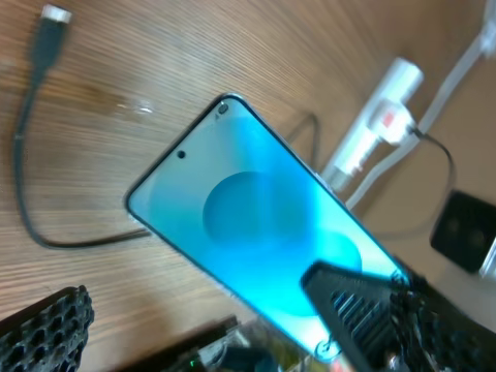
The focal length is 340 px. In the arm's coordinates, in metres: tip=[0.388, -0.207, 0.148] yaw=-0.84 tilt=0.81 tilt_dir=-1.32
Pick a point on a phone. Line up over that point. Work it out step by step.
Phone: at (229, 197)
Going straight down, the gripper lands at: (42, 92)
Offset right in the picture ≈ 0.034 m
Offset up in the picture ≈ -0.019 m
Picture right, in the arm's axes = (cos(yaw), sin(yaw)) = (cos(-0.84), sin(-0.84)) = (0.667, -0.745)
Picture up, in the arm's axes = (-sin(yaw), cos(yaw)) = (0.745, 0.667)
Move = offset right × picture right + offset up × picture up = 0.034 × (0.667, -0.745) + (-0.019) × (0.745, 0.667) = (0.009, -0.038) m
Target = tip + move = (0.388, -0.207) + (0.009, -0.038) = (0.397, -0.245) m
Distance to move = √(0.009² + (-0.038)²) = 0.039 m
Already lined up (within 0.02 m)? 0.039 ≥ 0.02, so no
